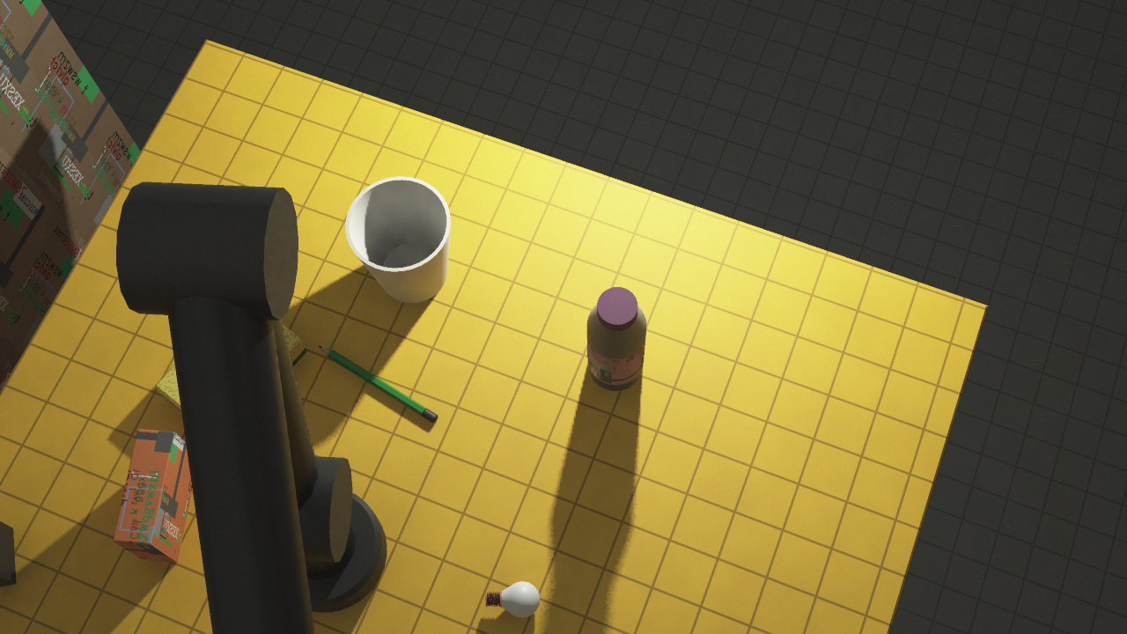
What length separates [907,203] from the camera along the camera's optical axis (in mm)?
1870

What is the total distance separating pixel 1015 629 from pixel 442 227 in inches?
39.31

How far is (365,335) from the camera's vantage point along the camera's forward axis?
109.2 centimetres

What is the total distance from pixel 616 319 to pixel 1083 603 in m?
1.001

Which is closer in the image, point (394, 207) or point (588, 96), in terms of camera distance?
point (394, 207)

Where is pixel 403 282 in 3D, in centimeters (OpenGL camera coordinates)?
(-12.7, 2.8, -104.1)

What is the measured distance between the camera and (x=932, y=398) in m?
1.060

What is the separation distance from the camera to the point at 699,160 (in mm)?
1905

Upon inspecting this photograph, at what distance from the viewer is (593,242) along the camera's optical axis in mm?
1119

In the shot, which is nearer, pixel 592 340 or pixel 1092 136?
pixel 592 340

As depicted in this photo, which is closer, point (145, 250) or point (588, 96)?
point (145, 250)

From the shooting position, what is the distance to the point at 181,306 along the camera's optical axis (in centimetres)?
67.8

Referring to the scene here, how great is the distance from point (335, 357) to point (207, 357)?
401 millimetres

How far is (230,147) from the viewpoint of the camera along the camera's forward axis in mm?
1163

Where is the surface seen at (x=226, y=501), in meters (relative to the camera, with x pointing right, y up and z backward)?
(-0.175, -0.096, -0.682)

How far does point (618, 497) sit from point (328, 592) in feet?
0.770

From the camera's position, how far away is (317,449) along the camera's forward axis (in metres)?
1.057
